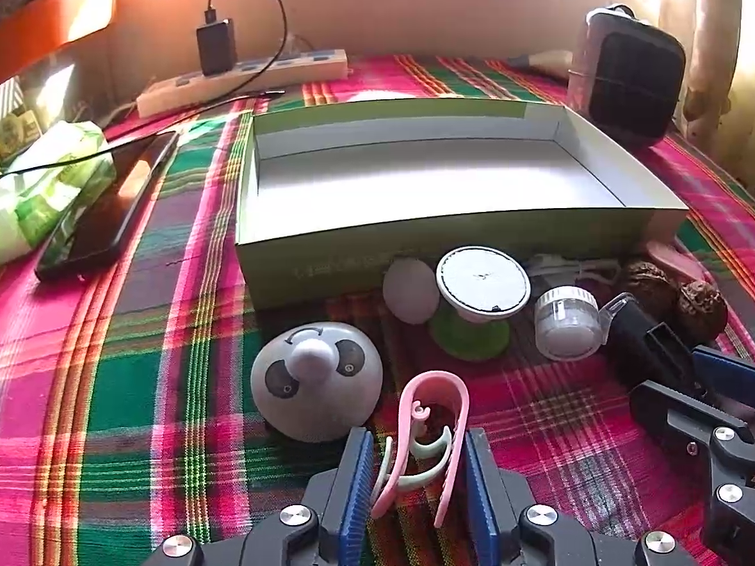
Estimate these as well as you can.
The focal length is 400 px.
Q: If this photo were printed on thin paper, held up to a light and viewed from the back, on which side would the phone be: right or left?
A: right
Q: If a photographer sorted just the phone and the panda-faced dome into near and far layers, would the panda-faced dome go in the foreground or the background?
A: the foreground
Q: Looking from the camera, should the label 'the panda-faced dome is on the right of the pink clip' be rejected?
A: yes
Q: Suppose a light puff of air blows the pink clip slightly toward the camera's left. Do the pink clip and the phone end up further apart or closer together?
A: closer together
